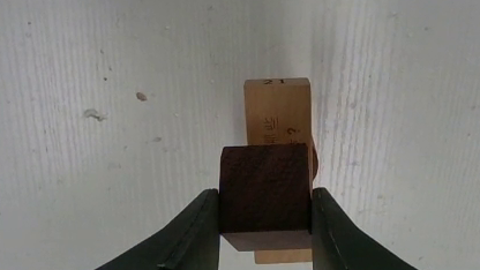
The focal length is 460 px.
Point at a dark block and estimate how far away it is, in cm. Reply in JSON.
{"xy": [263, 180], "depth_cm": 14.9}
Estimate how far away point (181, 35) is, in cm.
22.9
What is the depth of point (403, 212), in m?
0.265
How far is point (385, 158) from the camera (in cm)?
25.4
